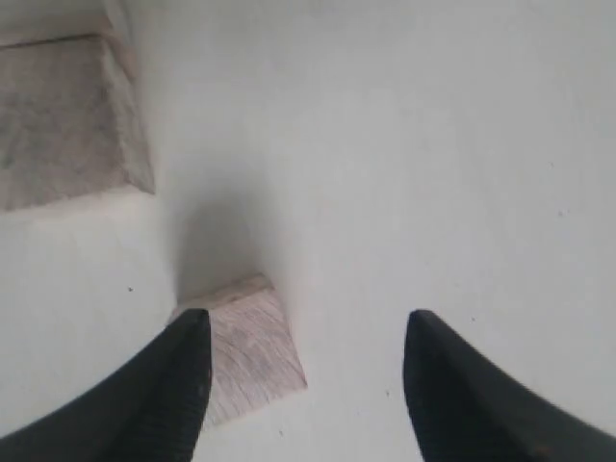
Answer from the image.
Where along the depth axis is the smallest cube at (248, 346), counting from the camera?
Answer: The smallest cube at (248, 346) sits about 15.2 centimetres away.
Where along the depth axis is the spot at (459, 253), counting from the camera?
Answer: The spot at (459, 253) sits about 21.7 centimetres away.
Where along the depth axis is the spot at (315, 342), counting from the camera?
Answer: The spot at (315, 342) sits about 20.4 centimetres away.
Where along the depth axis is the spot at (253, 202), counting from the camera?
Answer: The spot at (253, 202) sits about 20.0 centimetres away.
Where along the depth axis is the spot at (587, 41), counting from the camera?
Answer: The spot at (587, 41) sits about 22.9 centimetres away.
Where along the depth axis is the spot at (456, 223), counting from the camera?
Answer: The spot at (456, 223) sits about 21.6 centimetres away.
